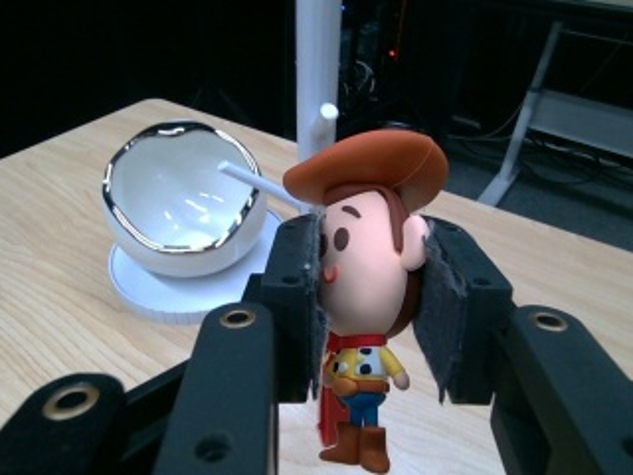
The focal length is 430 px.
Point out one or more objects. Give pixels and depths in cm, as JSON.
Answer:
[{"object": "bowl", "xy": [177, 202], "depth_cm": 41.1}, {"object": "post", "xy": [315, 60], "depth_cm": 20.0}]

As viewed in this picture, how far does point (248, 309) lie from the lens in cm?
7.4

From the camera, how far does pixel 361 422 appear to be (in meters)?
0.091

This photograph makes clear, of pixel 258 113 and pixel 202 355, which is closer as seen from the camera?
pixel 202 355

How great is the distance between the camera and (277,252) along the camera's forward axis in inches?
3.43

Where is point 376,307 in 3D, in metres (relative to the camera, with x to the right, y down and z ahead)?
(0.013, 0.015, 0.091)

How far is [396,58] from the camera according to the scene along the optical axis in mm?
1885

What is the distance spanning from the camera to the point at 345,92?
1804 mm

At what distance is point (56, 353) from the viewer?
0.340 meters

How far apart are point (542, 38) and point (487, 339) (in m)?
1.995

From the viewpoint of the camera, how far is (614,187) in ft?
5.531

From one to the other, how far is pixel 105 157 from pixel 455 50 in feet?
4.465

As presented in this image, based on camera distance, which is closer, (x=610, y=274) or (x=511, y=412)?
(x=511, y=412)

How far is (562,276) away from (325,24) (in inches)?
13.58

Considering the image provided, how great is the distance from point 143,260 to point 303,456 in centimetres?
18.9

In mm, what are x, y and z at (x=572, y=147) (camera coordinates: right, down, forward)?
(1119, -393, 1830)

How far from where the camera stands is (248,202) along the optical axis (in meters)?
0.345

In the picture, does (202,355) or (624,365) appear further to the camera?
(624,365)
